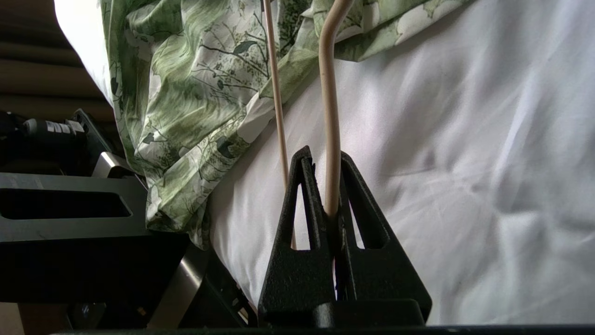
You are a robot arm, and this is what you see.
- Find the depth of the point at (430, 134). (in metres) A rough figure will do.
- 0.17 metres
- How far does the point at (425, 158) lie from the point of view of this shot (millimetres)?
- 176 millimetres
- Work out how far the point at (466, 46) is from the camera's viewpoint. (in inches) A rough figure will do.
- 6 inches
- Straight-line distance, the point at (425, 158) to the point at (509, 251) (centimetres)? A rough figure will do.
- 6 centimetres
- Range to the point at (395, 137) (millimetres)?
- 186 millimetres
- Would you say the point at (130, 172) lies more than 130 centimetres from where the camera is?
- nope
